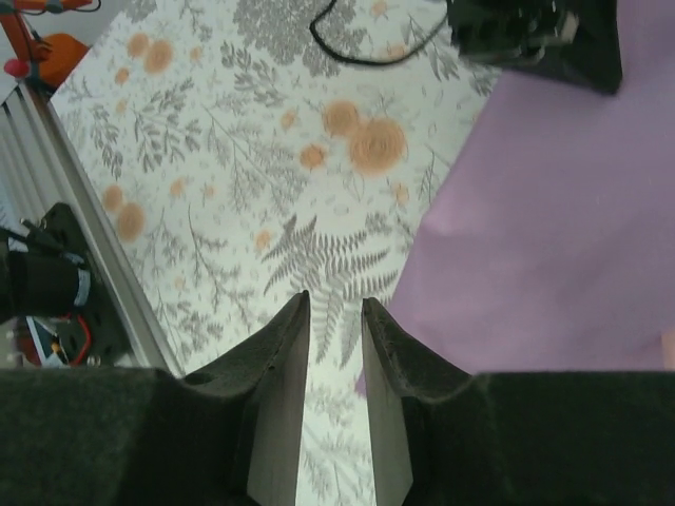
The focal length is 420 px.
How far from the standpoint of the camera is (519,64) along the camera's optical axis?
0.22 m

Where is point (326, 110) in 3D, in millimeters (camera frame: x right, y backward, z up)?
(-11, -347, 118)

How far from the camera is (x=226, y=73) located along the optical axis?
1.312 ft

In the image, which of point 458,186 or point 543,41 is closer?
point 543,41

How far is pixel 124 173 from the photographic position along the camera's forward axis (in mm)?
436

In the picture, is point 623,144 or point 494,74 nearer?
point 623,144

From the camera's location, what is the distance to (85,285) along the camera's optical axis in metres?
0.41

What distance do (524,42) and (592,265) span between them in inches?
5.46

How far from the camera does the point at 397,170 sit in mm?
314

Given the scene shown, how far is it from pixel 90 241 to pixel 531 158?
430mm

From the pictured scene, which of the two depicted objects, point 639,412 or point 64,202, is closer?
point 639,412

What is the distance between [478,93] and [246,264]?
22.7cm

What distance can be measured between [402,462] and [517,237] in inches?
9.44

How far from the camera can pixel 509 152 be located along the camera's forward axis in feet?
0.92

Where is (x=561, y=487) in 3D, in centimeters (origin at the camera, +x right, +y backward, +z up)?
(1.6, -2.9, -1.7)

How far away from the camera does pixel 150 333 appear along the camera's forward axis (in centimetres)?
39.1

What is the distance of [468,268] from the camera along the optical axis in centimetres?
28.0

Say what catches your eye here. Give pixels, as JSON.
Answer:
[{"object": "black cable", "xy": [365, 62]}]
